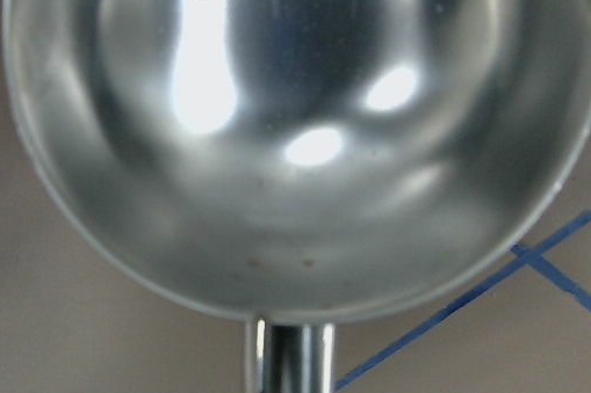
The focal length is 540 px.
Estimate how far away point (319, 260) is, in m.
0.12
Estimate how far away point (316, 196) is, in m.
0.12
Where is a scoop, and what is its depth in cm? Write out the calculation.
Position in the image: (302, 147)
Endpoints: (33, 159), (574, 159)
Size in the image = 574 − 33 = 541 px
Physical size ≈ 12.5 cm
Depth = focal length × physical size ÷ size in the image = 540 × 12.5 ÷ 541 = 12.5 cm
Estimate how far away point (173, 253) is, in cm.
12.0
